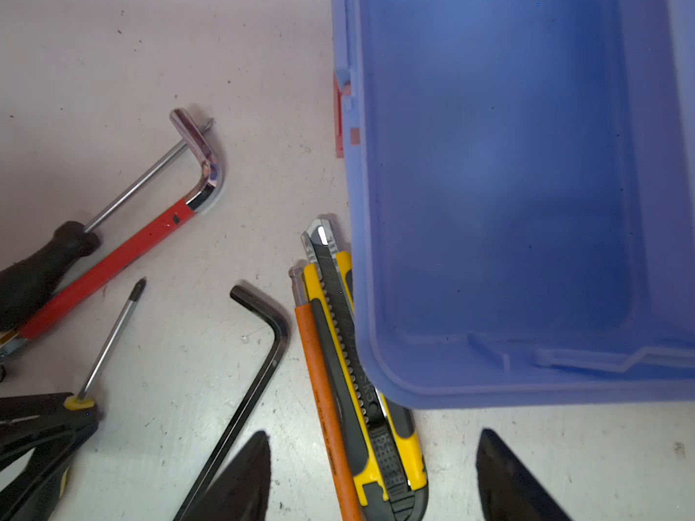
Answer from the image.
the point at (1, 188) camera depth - 23 cm
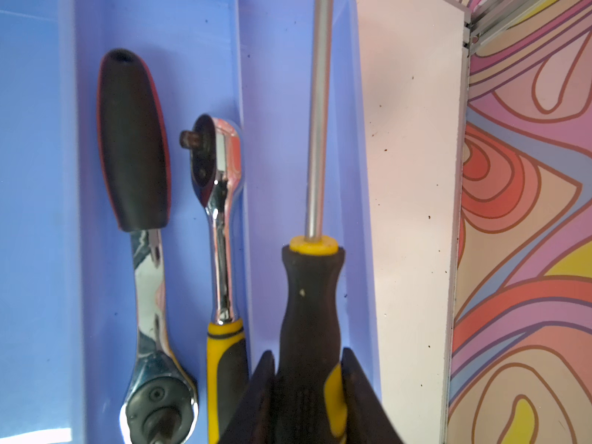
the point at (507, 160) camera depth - 32 cm
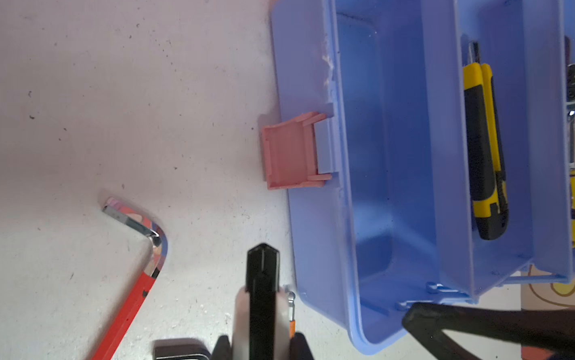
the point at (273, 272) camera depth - 8 cm
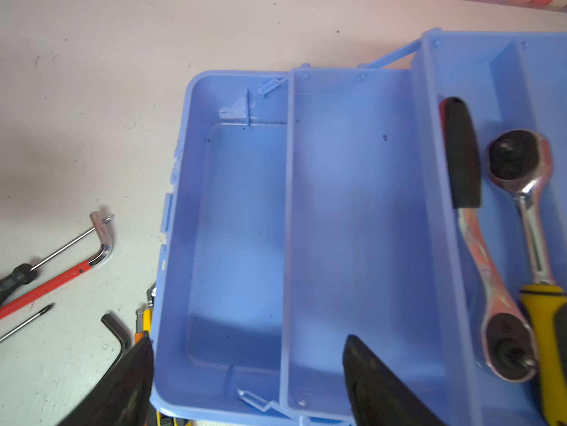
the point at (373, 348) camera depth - 18 cm
